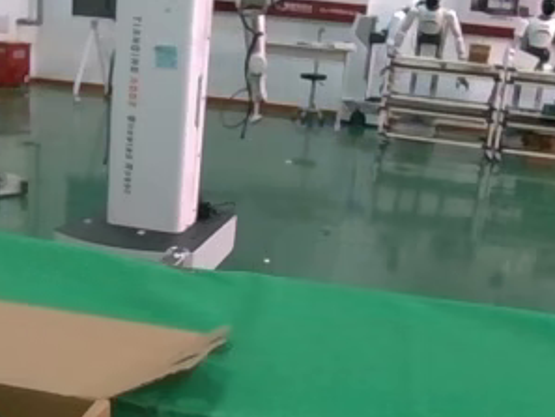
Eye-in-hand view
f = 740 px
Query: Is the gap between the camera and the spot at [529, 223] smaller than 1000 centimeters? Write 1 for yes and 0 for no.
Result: 1
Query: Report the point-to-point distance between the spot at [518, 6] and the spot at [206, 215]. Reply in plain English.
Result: Estimated: 453 centimeters.
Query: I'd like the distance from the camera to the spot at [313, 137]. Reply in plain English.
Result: The camera is 621 centimeters from the spot at [313, 137].
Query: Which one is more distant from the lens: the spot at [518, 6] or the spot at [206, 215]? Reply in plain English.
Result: The spot at [518, 6] sits farther back.
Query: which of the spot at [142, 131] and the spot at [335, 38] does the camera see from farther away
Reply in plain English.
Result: The farther one is the spot at [335, 38].
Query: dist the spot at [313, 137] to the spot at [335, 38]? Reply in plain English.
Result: I'd say 106 centimeters.
